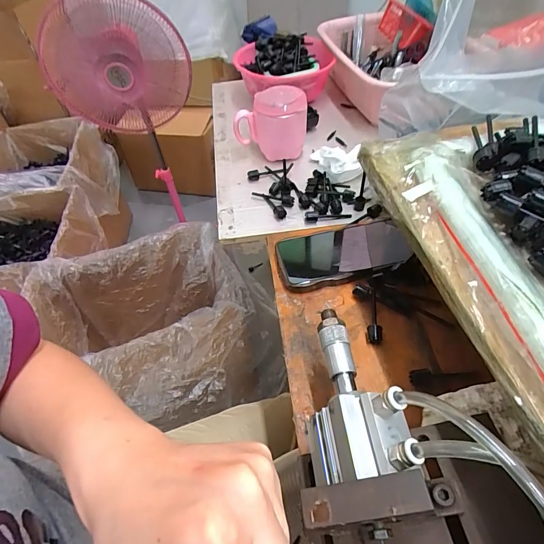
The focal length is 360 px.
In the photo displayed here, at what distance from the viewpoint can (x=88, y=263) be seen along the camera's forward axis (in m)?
0.827

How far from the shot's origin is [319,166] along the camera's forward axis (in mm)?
537

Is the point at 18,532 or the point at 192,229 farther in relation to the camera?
the point at 192,229

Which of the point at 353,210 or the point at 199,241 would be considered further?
the point at 199,241

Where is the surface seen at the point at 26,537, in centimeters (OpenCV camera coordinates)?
(-13.4, 14.5, 19.5)

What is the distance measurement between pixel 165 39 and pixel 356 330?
2.844 feet

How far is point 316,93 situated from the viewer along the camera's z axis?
67.3cm

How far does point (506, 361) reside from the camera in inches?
8.07

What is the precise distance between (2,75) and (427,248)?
1849mm

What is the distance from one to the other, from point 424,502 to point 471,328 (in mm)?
103

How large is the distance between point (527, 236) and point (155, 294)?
81.5 cm

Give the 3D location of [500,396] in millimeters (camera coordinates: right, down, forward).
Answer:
(173, 95, 273)

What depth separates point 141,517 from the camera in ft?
0.447

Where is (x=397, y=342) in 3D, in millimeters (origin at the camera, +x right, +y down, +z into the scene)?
(128, 72, 366)

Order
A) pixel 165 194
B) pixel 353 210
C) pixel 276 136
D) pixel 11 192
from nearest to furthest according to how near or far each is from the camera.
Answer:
pixel 353 210
pixel 276 136
pixel 11 192
pixel 165 194

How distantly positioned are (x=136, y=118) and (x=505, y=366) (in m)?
1.009

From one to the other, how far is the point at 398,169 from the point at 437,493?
252 mm

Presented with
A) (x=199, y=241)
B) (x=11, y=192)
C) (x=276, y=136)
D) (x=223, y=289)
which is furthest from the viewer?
(x=11, y=192)

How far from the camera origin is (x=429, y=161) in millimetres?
309

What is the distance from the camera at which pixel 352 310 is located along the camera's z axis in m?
0.398

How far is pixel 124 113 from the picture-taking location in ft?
3.122

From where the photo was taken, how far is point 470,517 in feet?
0.757

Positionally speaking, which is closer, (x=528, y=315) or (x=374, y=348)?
(x=528, y=315)
